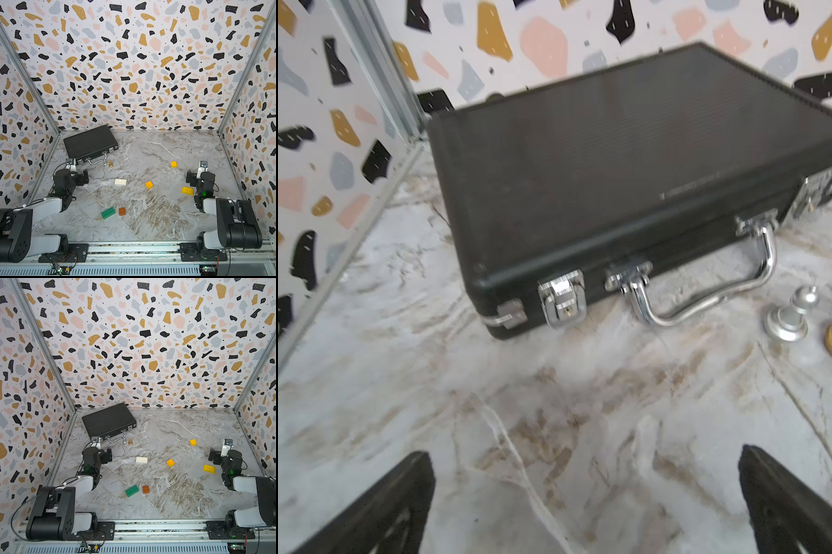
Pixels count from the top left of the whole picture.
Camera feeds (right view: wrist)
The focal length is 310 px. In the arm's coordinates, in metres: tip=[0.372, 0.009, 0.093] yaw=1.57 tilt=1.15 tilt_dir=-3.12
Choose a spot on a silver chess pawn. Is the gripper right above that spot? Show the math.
Silver chess pawn: at (790, 319)
Where the gripper would land: (594, 503)
Offset right in the picture ≈ 0.125 m
Offset up in the picture ≈ 0.088 m
Picture right, in the arm's axes = (cos(yaw), sin(yaw)) = (cos(1.57), sin(1.57)) = (0.001, 1.000)
Picture up, in the arm's axes = (-sin(yaw), cos(yaw)) = (-1.000, 0.001)
Move = offset right × picture right + offset up × picture up = 0.125 × (0.001, 1.000) + 0.088 × (-1.000, 0.001) = (-0.088, 0.125) m
Goal = tip + move = (0.372, 0.009) + (-0.088, 0.125) = (0.284, 0.134) m
Length of the move = √((-0.088)² + 0.125²) = 0.153 m
Lined up (within 0.02 m)? 0.153 ≥ 0.02, so no
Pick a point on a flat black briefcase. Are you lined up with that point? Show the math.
Flat black briefcase: at (627, 168)
Where the gripper would land: (594, 503)
Offset right in the picture ≈ 0.027 m
Offset up in the picture ≈ 0.171 m
Picture right, in the arm's axes = (cos(yaw), sin(yaw)) = (cos(1.57), sin(1.57)) = (0.001, 1.000)
Picture up, in the arm's axes = (-sin(yaw), cos(yaw)) = (-1.000, 0.001)
Move = offset right × picture right + offset up × picture up = 0.027 × (0.001, 1.000) + 0.171 × (-1.000, 0.001) = (-0.171, 0.027) m
Goal = tip + move = (0.372, 0.009) + (-0.171, 0.027) = (0.201, 0.036) m
Length of the move = √((-0.171)² + 0.027²) = 0.173 m
Lined up (within 0.02 m)? 0.173 ≥ 0.02, so no
